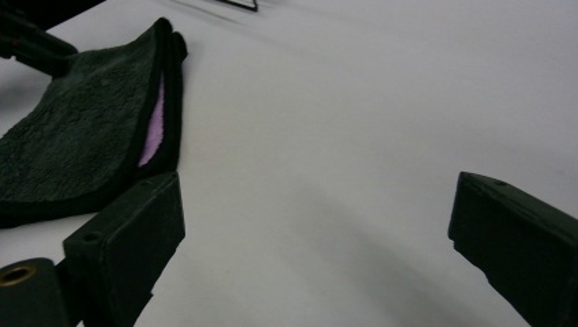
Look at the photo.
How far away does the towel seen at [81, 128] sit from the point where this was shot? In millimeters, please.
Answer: 239 mm.
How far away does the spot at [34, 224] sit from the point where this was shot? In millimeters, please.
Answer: 208 mm.
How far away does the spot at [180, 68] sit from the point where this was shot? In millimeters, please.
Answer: 277 mm.
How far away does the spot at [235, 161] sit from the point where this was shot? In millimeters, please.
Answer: 203 mm.
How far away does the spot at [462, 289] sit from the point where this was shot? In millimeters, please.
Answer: 127 mm.
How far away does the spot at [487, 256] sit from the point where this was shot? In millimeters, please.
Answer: 80 mm.
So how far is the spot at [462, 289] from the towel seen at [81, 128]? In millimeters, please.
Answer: 281 mm.
